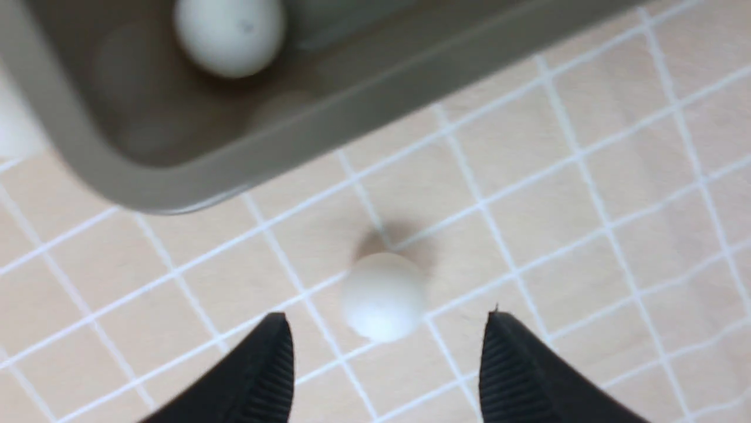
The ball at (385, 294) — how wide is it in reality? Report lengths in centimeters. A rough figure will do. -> Roughly 4cm.
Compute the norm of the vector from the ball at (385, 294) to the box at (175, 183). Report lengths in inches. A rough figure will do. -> 4in
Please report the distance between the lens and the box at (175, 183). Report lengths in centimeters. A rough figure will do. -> Looks like 15cm.
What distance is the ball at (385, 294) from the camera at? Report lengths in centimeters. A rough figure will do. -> It's roughly 22cm from the lens.
